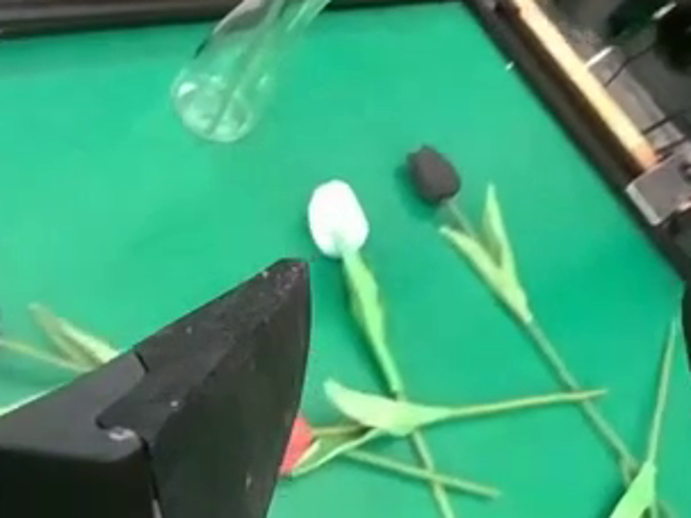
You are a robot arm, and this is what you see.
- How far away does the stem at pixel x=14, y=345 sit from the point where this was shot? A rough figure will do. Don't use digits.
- thirteen inches
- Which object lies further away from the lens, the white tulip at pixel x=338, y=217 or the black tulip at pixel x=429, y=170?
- the black tulip
